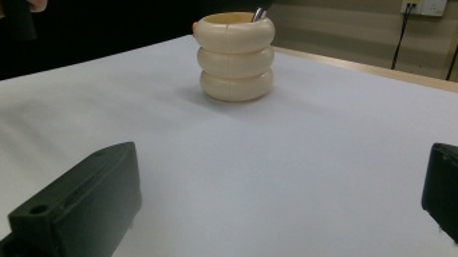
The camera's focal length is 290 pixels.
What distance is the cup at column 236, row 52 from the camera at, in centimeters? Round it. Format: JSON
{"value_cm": 35}

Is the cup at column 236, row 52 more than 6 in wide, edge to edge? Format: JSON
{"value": false}

